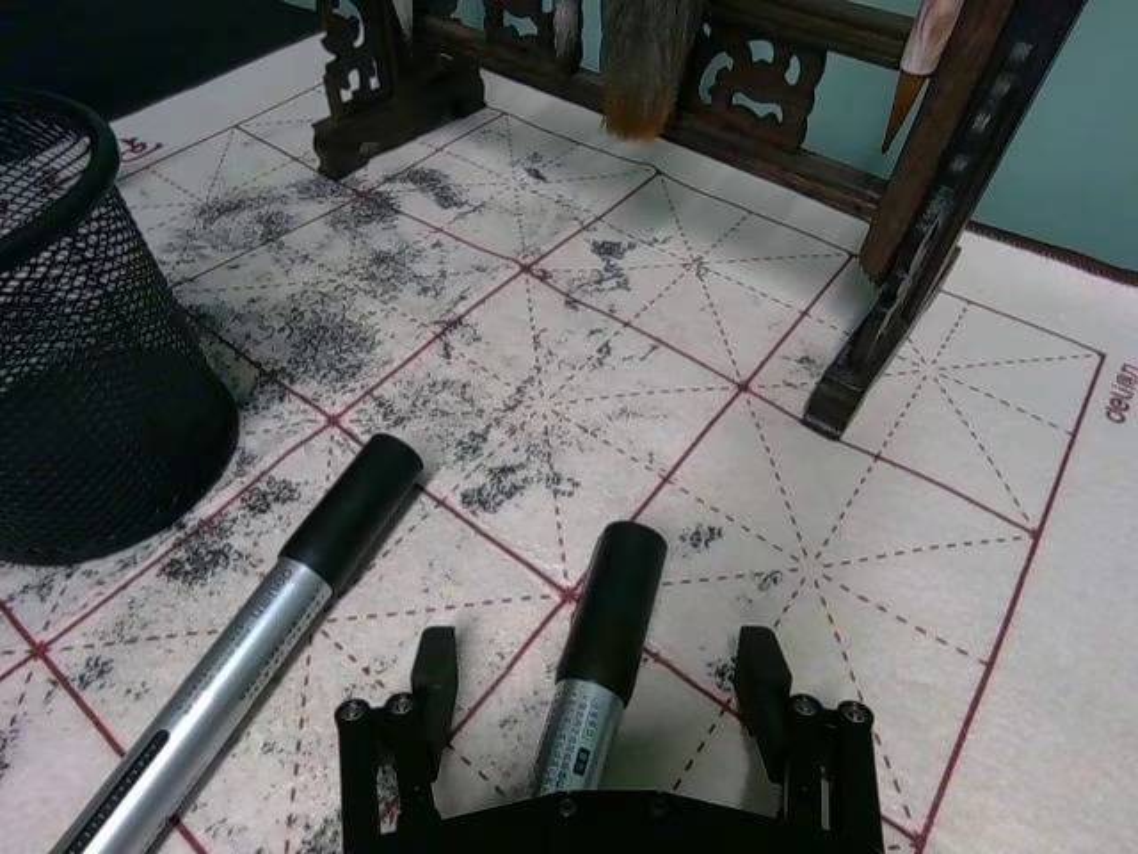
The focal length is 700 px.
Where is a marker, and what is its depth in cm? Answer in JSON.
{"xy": [338, 538], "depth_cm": 18.9}
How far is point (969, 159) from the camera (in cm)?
18.7
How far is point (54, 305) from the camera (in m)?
0.155
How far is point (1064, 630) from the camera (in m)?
0.190
